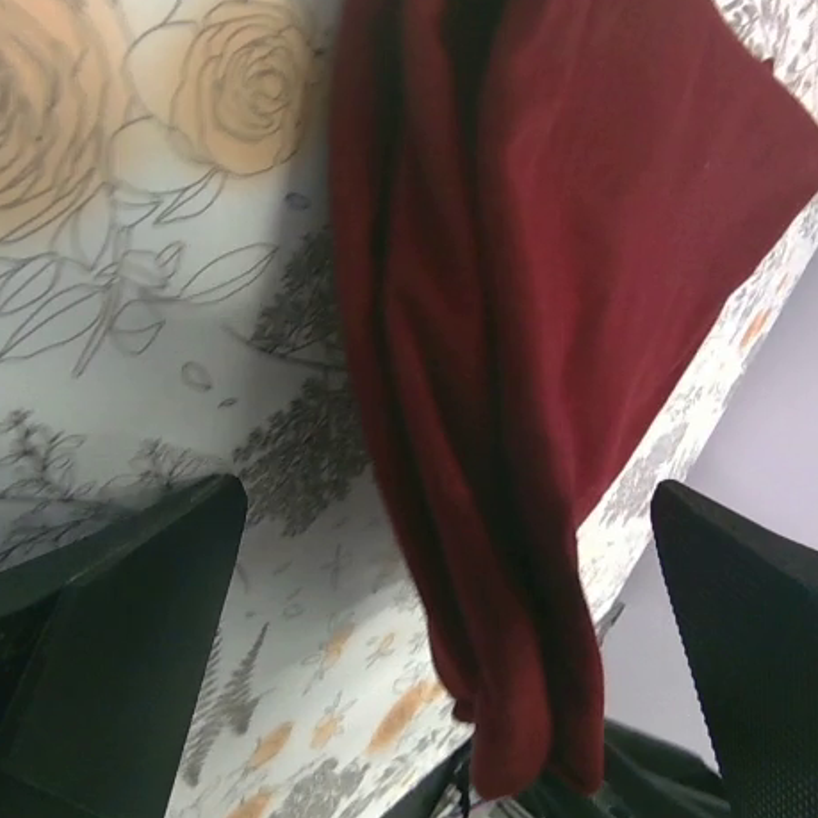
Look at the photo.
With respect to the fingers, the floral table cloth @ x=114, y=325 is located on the left.
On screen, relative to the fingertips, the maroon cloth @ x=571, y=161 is higher.
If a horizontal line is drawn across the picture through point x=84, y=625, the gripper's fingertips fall above it.
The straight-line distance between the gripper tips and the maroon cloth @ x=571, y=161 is 8.0 centimetres.
